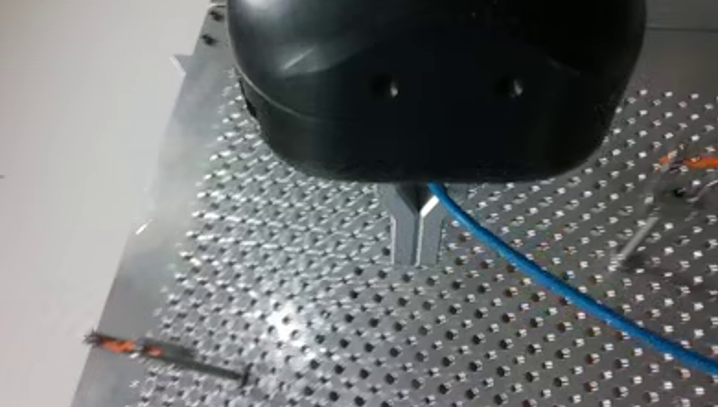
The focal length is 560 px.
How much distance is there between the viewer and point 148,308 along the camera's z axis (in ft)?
1.554

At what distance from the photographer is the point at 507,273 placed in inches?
16.98

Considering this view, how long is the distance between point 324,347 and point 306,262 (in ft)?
0.236

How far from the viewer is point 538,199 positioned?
0.451 m

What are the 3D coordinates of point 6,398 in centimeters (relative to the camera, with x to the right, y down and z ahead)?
(-29.5, 16.4, 47.2)

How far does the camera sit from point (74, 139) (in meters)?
0.573

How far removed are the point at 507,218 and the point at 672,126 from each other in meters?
0.156

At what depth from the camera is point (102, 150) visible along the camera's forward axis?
561 millimetres

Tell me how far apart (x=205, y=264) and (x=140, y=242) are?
0.219ft

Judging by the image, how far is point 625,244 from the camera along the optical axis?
42.5cm

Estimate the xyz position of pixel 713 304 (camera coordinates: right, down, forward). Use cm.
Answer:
(25.5, 7.3, 39.6)

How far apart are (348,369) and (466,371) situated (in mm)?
88

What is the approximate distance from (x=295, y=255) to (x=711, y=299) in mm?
317

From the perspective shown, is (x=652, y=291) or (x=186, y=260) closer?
(x=652, y=291)

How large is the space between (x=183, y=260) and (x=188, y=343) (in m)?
0.072

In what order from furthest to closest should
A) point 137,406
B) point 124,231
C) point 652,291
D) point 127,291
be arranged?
point 124,231 > point 127,291 > point 137,406 > point 652,291

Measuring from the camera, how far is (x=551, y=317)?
41.3cm

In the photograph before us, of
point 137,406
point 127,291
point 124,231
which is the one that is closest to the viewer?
point 137,406

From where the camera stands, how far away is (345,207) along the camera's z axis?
47.8 cm

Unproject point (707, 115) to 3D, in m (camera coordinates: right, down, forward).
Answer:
(0.285, -0.072, 0.454)

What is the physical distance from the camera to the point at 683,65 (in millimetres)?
475

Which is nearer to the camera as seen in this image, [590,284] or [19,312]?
[590,284]

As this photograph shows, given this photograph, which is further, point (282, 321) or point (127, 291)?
point (127, 291)
